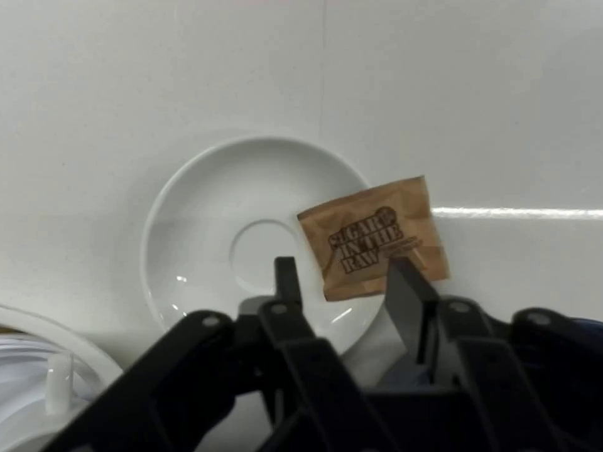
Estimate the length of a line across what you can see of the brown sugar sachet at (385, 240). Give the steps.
Actual size ≈ 6.7 cm
Edges: (315, 260), (435, 226)
Size in the image = √((435 - 315)² + (260 - 226)²) = 125 px
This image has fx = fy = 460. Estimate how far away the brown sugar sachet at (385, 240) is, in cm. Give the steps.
Distance = focal length × actual size / size in the image = 460 × 6.7 / 125 = 24.7 cm
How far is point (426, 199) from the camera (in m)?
0.244
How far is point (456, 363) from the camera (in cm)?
10.0
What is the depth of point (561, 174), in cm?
25.5
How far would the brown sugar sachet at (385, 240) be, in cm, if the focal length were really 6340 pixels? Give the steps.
Distance = focal length × actual size / size in the image = 6340 × 6.7 / 125 = 339.8 cm
